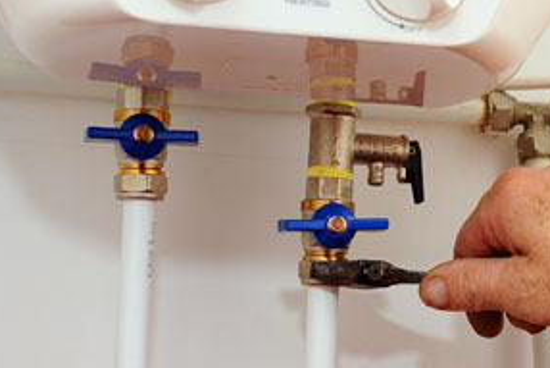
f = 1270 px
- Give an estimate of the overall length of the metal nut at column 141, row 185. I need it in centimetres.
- Approximately 2.6 cm.
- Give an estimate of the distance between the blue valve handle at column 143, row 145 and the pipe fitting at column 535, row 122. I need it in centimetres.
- Approximately 25.8 cm.
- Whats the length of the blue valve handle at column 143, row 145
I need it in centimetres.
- Approximately 5.5 cm.
